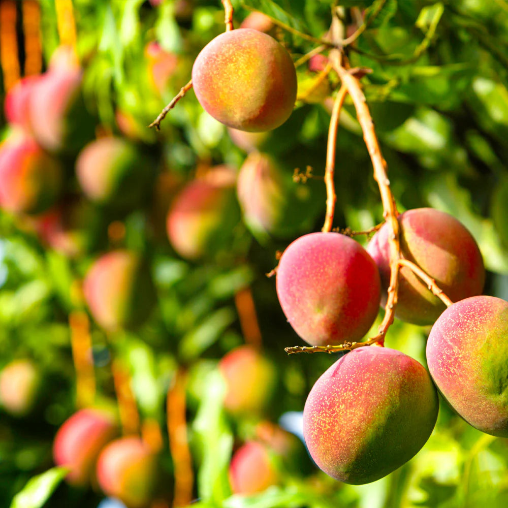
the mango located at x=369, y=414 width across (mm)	91
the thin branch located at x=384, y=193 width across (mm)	7
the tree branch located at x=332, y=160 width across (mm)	6
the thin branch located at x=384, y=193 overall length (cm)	19
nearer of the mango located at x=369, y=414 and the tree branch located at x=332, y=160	mango
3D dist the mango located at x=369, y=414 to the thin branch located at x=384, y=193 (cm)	16
